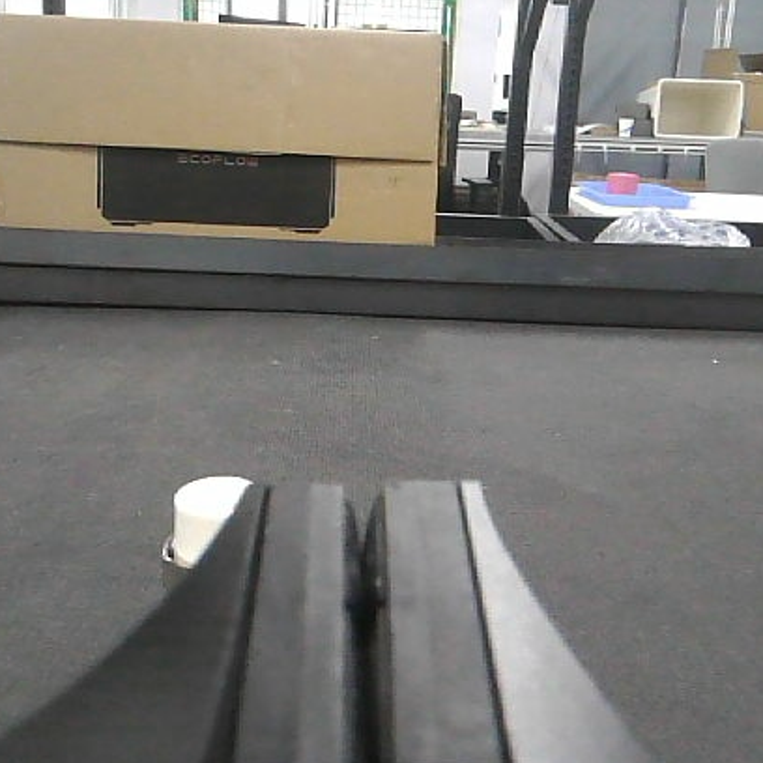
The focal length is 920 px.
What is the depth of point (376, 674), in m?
0.077
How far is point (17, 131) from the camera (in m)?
0.923
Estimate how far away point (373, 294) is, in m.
0.938
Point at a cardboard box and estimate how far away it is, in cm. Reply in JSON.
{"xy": [212, 126], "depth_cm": 92.4}
